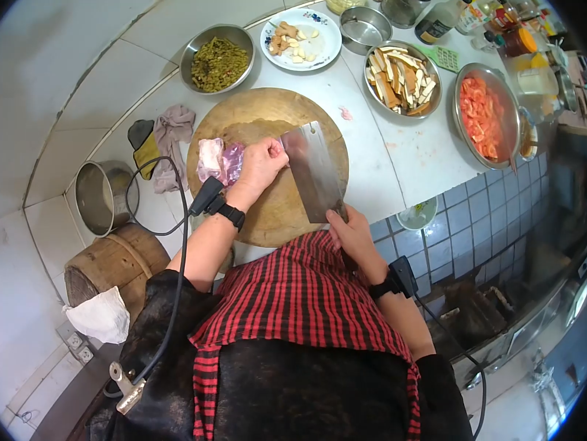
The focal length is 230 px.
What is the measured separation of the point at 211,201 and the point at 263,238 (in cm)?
20.3

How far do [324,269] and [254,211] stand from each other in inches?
8.38

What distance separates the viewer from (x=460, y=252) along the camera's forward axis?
1.360 m

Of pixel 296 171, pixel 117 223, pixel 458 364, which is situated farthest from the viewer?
pixel 458 364

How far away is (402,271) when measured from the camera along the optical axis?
0.343 metres

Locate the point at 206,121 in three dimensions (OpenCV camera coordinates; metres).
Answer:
(-0.200, -0.230, 0.461)

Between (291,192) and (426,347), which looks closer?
(426,347)

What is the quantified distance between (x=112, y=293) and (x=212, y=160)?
40.0cm

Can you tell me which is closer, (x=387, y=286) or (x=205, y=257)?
(x=205, y=257)

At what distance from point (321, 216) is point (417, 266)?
1.361 metres

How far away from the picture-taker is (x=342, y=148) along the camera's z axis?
0.452 meters

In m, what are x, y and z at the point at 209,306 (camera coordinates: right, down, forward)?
(-0.109, 0.112, 0.264)

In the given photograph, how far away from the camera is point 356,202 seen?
554mm

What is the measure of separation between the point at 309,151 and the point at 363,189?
20.2 centimetres

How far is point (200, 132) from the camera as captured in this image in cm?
46.6

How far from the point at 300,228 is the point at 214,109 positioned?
13.35 inches

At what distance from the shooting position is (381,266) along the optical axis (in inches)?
14.73

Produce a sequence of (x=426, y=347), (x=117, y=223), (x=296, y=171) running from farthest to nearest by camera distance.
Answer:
(x=117, y=223)
(x=296, y=171)
(x=426, y=347)

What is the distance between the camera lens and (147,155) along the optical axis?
20.79 inches

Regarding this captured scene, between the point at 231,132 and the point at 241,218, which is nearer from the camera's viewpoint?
the point at 241,218

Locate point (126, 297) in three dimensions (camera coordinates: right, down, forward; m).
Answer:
(-0.421, 0.197, 0.431)

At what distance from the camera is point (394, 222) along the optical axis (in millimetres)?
1315

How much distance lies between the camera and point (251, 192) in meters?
0.386
